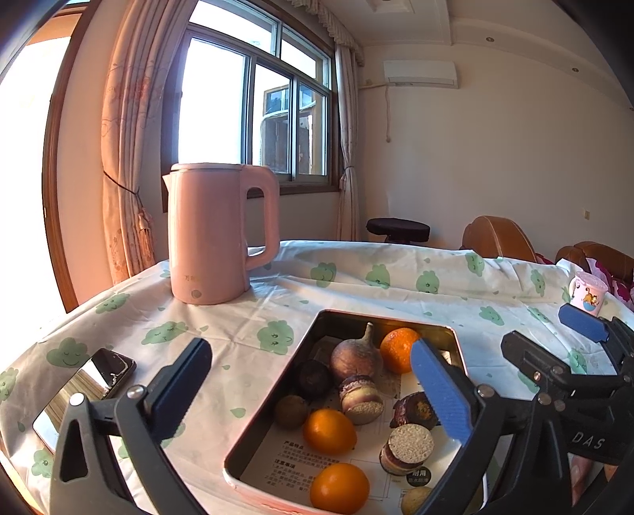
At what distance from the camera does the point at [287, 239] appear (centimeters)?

174.5

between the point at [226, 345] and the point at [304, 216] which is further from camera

point at [304, 216]

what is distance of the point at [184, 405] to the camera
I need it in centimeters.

7.2

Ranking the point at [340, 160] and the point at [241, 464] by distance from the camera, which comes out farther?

point at [340, 160]

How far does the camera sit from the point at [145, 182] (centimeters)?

75.0

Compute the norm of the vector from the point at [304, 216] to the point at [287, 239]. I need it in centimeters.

26.5

